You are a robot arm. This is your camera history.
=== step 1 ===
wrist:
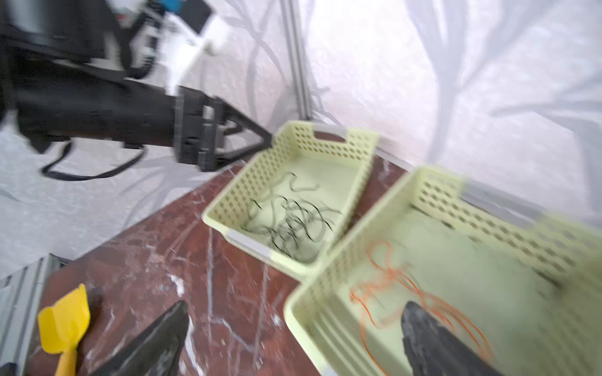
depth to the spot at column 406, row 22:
14.0 inches
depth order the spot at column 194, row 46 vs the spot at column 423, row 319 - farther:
the spot at column 194, row 46
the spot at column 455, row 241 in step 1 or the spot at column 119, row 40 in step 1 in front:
the spot at column 119, row 40 in step 1
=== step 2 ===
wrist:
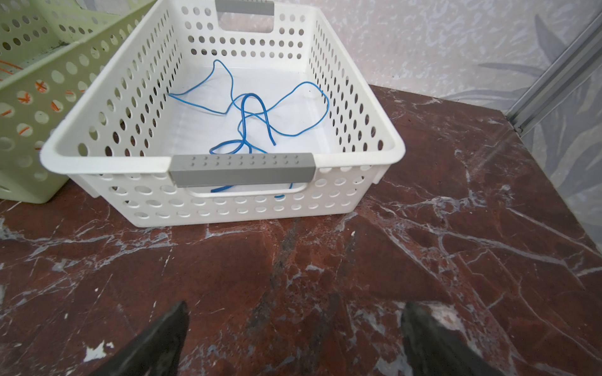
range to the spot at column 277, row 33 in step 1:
21.3 inches
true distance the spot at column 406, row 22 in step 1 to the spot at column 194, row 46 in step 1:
13.3 inches
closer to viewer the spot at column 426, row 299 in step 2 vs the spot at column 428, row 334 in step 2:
the spot at column 428, row 334 in step 2
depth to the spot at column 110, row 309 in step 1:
13.8 inches
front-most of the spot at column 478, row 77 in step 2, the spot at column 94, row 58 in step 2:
the spot at column 94, row 58 in step 2
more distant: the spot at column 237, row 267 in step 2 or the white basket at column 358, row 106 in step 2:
the white basket at column 358, row 106 in step 2
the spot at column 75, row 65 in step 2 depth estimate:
6.8 inches
